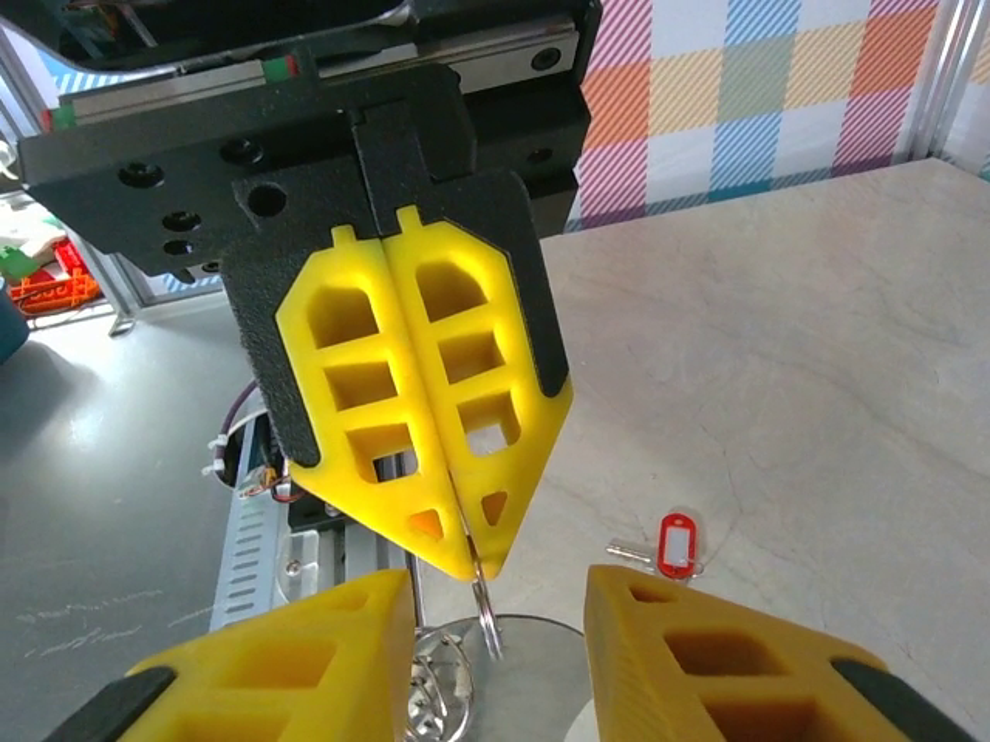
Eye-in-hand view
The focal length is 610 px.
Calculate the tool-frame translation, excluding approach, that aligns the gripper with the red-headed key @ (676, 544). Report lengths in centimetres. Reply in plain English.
Aligning the claw with the red-headed key @ (676, 544) in the tool frame takes 11.8 centimetres to the right and 19.6 centimetres down.
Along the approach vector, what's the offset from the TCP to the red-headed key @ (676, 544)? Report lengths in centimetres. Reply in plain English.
Along the tool axis, the red-headed key @ (676, 544) sits beyond the tool tip by 23.1 centimetres.
